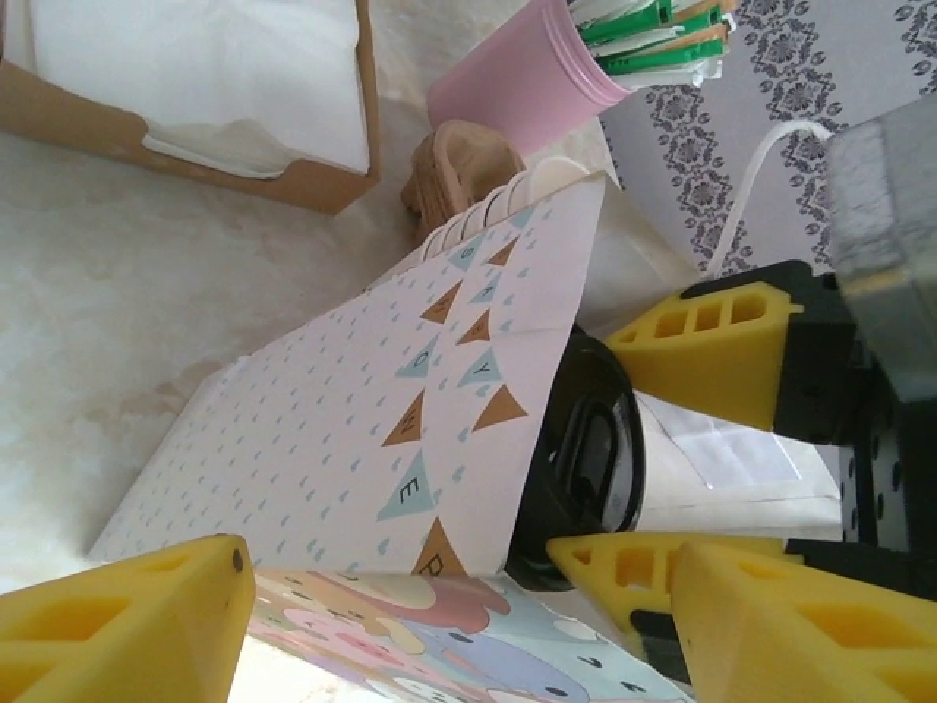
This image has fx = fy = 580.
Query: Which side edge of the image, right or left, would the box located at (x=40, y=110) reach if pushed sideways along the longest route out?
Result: right
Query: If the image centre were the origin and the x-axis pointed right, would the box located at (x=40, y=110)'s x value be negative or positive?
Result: negative
